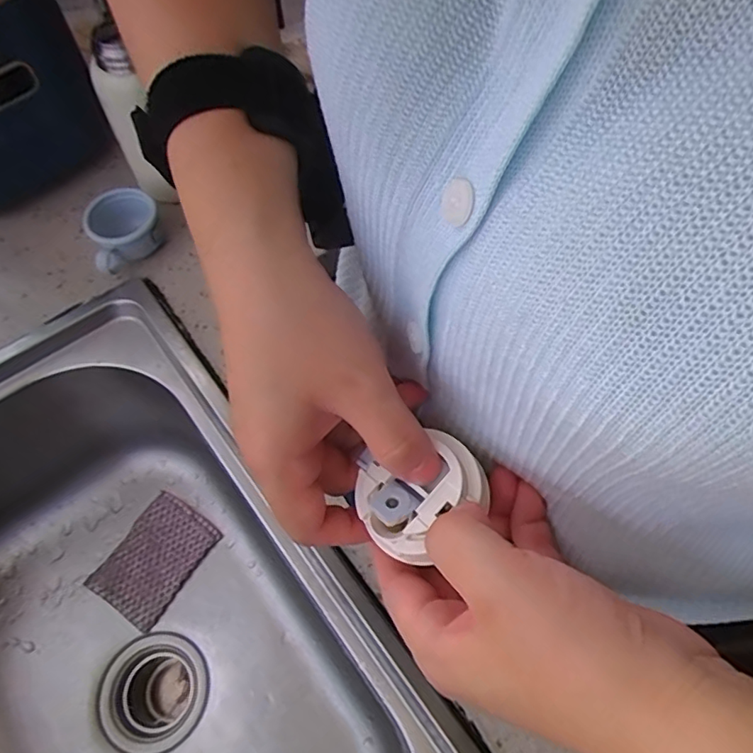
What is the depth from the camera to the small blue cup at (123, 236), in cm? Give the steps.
Opposite edges: (110, 190), (135, 262)
Physical span parallel to the image plane ≈ 7.7 cm
Span in the image = √((135 − 110)² + (262 − 190)²) = 76 px
Focal length ≈ 550 px
Depth = focal length × physical span / span in the image = 550 × 7.7 / 76 = 55.7 cm
